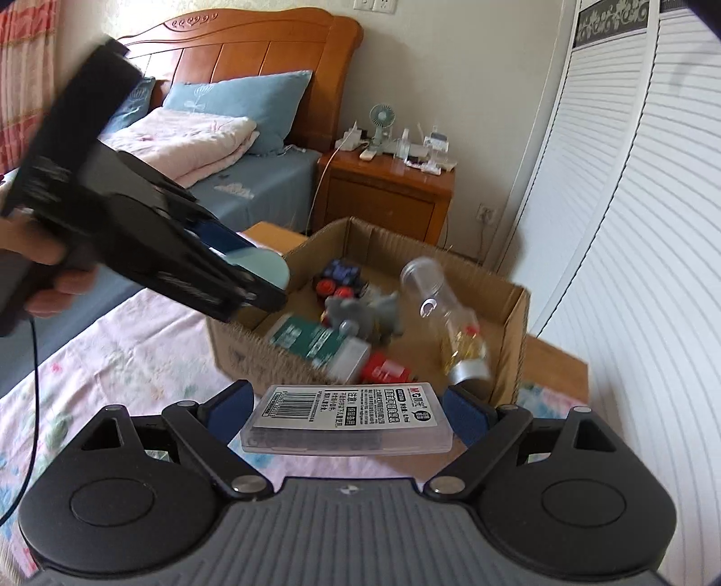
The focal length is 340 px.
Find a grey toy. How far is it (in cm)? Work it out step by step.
Position in the image: (374, 320)
Endpoints: (329, 323), (399, 317)
Span in the image = √((399 - 329)² + (323 - 317)²) = 70 px
True span ≈ 6.7 cm
Distance from the camera = focal length × true span / span in the image = 340 × 6.7 / 70 = 32.5 cm
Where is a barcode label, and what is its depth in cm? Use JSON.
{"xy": [399, 405], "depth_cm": 13.3}
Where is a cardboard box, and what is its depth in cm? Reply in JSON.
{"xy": [241, 350], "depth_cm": 25.8}
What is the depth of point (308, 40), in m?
1.033
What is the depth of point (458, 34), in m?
0.957
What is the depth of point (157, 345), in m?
0.318
